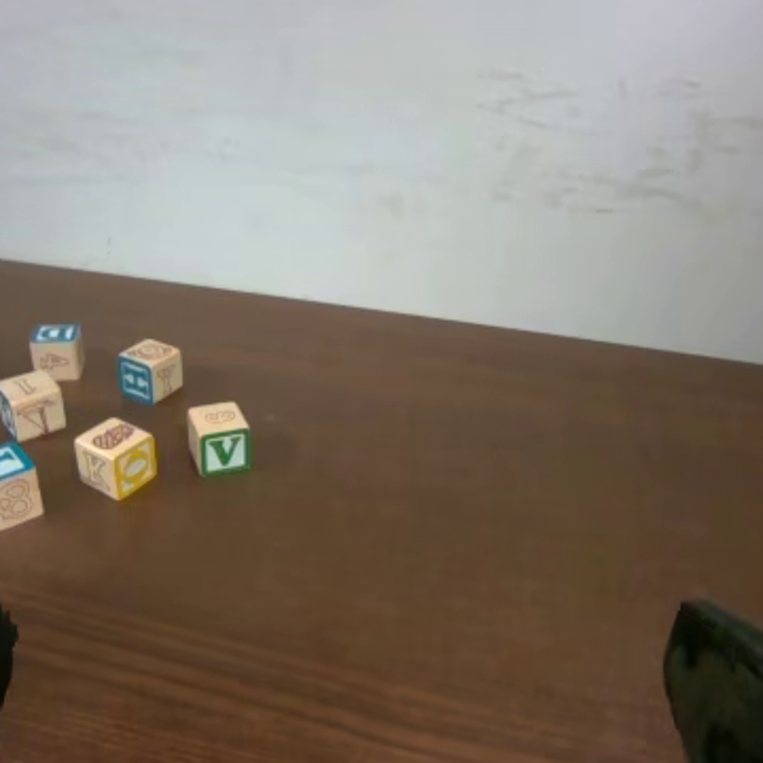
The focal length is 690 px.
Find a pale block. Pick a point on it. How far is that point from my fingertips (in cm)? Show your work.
Where the fingertips would meet: at (333, 632), depth ~ 9.5 cm
Pale block: at (117, 448), depth ~ 37.1 cm
Forward = object depth - fingertip depth = 37.1 - 9.5 = 27.6 cm
Right of the fingertips ~ -11.7 cm
Down from the fingertips ~ 0.2 cm
Distance = sqrt(forward**2 + right**2 + down**2) = sqrt(27.6**2 + (-11.7)**2 + 0.2**2) = 30.0 cm
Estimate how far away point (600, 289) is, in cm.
58.9
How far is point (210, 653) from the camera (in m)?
0.294
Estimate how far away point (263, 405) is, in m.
0.476
